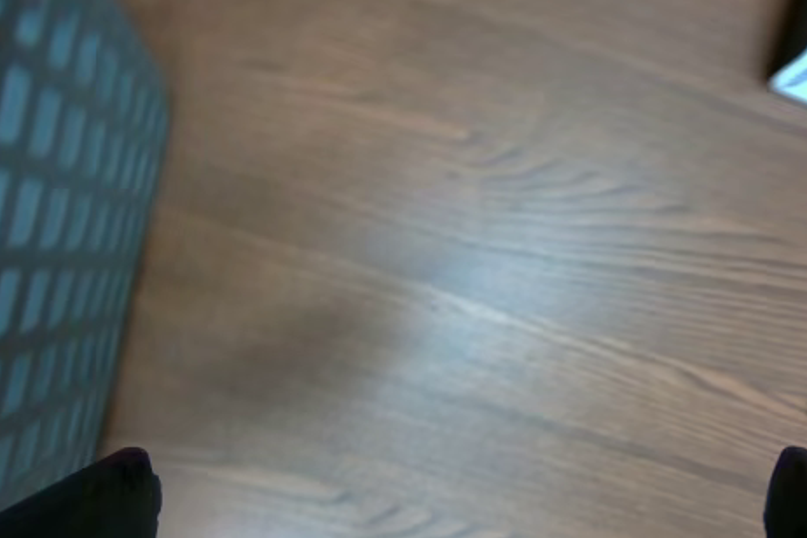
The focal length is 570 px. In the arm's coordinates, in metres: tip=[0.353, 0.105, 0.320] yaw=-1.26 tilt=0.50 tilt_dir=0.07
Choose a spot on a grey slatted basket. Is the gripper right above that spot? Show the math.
Grey slatted basket: at (18, 186)
Where the gripper would land: (377, 336)
Offset right in the image ≈ -0.140 m
Offset up in the image ≈ 0.070 m
Image right, in the arm's axes = (cos(yaw), sin(yaw)) = (cos(-1.26), sin(-1.26)) = (0.306, -0.952)
Image up, in the arm's axes = (-sin(yaw), cos(yaw)) = (0.952, 0.306)
Move = offset right * image right + offset up * image up = -0.140 * (0.306, -0.952) + 0.070 * (0.952, 0.306) = (0.024, 0.155) m
Target = tip + move = (0.353, 0.105) + (0.024, 0.155) = (0.377, 0.260) m
Length of the move = sqrt(0.024^2 + 0.155^2) = 0.157 m
Lined up (within 0.02 m)? 0.157 >= 0.02, so no
